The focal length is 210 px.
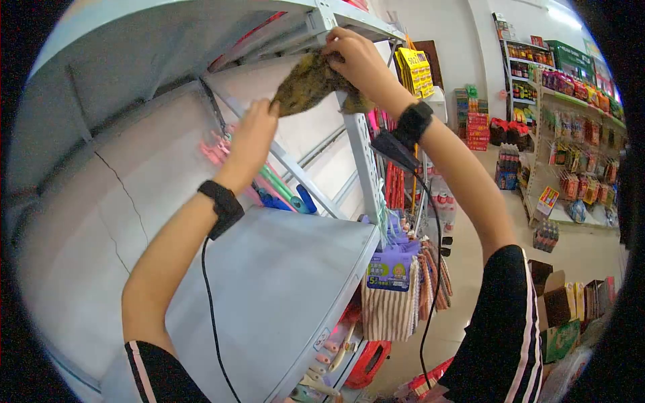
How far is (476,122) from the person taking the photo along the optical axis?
270.1 cm

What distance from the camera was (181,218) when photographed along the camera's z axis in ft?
0.682

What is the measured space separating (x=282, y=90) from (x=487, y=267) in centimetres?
41.4

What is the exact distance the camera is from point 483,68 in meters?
2.293

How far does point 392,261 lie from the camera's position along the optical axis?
48.7 centimetres

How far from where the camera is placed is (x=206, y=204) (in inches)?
8.86

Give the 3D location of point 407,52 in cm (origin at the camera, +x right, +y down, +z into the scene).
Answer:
(52.1, -86.5, 92.1)

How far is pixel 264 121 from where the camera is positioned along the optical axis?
28.0cm

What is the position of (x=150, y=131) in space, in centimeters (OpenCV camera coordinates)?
(-58.6, -23.0, 50.5)

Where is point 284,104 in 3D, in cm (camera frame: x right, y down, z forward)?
(-6.3, -16.7, 34.0)

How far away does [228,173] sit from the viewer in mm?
247

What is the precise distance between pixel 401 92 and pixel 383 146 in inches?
3.08

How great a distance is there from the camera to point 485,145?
275.8 centimetres

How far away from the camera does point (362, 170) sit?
42.1 centimetres
